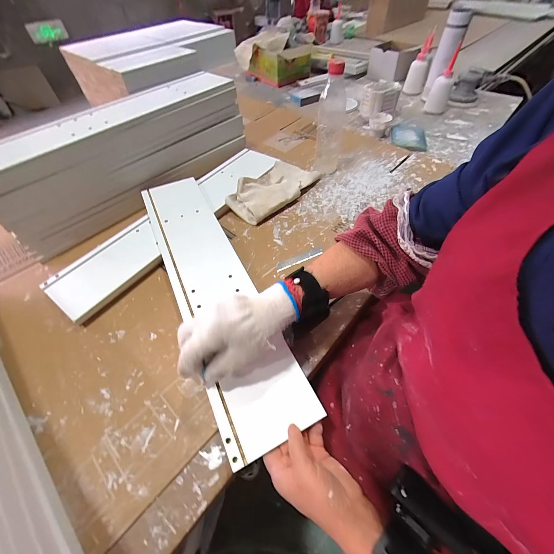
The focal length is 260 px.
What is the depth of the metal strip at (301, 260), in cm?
49.8
